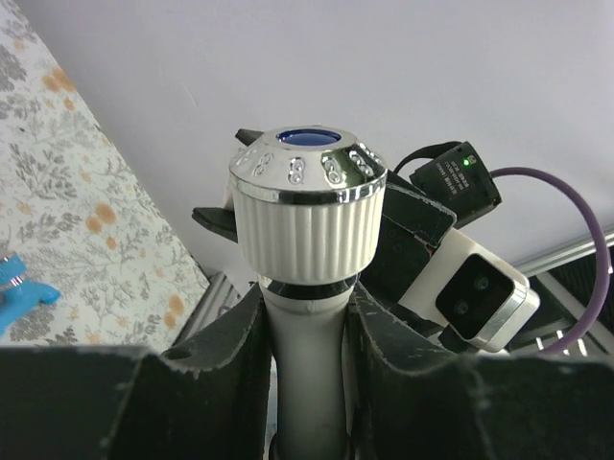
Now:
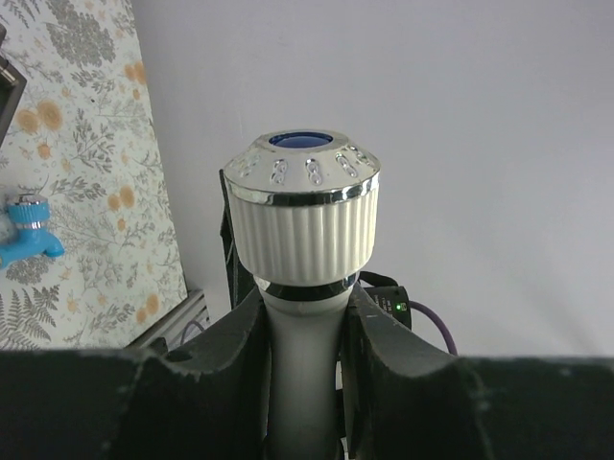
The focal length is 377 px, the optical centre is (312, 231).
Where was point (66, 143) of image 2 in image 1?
[13, 185]
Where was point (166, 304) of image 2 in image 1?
[190, 299]
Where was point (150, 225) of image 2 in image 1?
[142, 232]
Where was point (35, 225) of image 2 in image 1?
[15, 282]
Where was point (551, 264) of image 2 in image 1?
[563, 119]
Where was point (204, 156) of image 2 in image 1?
[168, 141]
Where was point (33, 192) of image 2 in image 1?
[0, 248]
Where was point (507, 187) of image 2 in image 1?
[492, 53]
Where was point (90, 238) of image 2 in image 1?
[84, 268]
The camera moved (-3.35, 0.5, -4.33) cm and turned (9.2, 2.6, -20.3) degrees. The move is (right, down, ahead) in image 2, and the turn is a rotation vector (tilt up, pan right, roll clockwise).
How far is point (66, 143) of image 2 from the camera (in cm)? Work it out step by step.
Same point in image 1: (13, 185)
Lens distortion: small
Without the rotation = (13, 185) rotated by (-9.2, -2.6, 20.3) degrees = (18, 140)
Disparity in x = 18 − 66 = -48 px
Pixels from centre = 18 − 312 = -294 px
Depth = (focal length × move right − pixels from centre × move ahead) / disparity = (377 × (-3.35) − (-294) × (-4.33)) / (-48) = (-1262.95 − 1273.02) / (-48) = -2535.97 / (-48) = 52.8 cm
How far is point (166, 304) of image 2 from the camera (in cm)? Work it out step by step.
Same point in image 1: (190, 299)
Lens distortion: small
Without the rotation = (190, 299) rotated by (-9.2, -2.6, 20.3) degrees = (139, 311)
Disparity in x = 139 − 166 = -27 px
Pixels from centre = 139 − 312 = -173 px
Depth = (focal length × move right − pixels from centre × move ahead) / disparity = (377 × (-3.35) − (-173) × (-4.33)) / (-27) = (-1262.95 − 749.09) / (-27) = -2012.04 / (-27) = 74.5 cm
